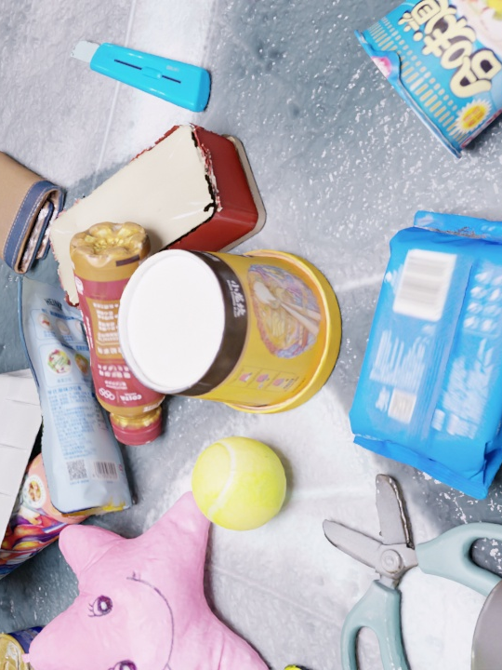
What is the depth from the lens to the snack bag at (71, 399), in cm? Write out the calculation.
Opposite edges: (48, 284), (94, 514)
Real span across the view ~ 18.9 cm
Apparent span = sqrt((94 - 48)**2 + (514 - 284)**2) = 235 px
Focal length ~ 850 px
Depth = focal length * real span / apparent span = 850 * 18.9 / 235 = 68.4 cm
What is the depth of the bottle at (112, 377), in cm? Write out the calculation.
Opposite edges: (108, 221), (128, 445)
Real span across the view ~ 16.9 cm
Apparent span = sqrt((128 - 108)**2 + (445 - 221)**2) = 225 px
Depth = focal length * real span / apparent span = 850 * 16.9 / 225 = 63.8 cm
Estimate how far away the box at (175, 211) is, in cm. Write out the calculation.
Opposite edges: (49, 244), (252, 172)
Real span across the view ~ 16.8 cm
Apparent span = sqrt((252 - 49)**2 + (244 - 172)**2) = 215 px
Depth = focal length * real span / apparent span = 850 * 16.8 / 215 = 66.4 cm
